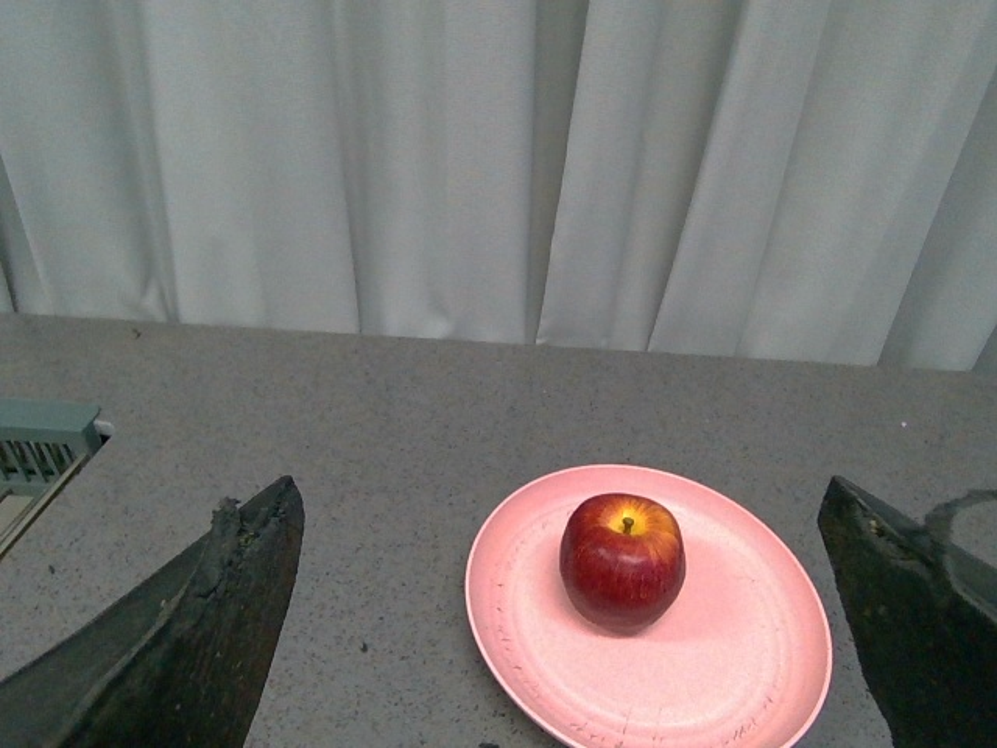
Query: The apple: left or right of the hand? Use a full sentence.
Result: In the photo, the apple is found to the right of the gripper.
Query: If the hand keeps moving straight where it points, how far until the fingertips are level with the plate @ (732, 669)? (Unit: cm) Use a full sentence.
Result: The plate lies ahead of the gripper tips, along the gripper axis, by 15.8 cm.
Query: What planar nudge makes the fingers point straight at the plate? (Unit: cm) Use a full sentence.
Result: To point right at the plate, I need to shift 13.3 cm right and 27.0 cm down.
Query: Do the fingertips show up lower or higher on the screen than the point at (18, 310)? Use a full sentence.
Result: In the image, the fingertips appear lower than the point at (18, 310).
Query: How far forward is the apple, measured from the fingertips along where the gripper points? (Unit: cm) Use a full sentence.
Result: The axial distance from the jaws to the apple is 18.8 cm.
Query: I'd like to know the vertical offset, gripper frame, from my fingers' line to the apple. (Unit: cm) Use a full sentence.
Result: The gripper's vertical error to the apple, expressed in its own frame, is 19.3 cm down.
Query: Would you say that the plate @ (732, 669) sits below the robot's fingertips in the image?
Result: Yes.
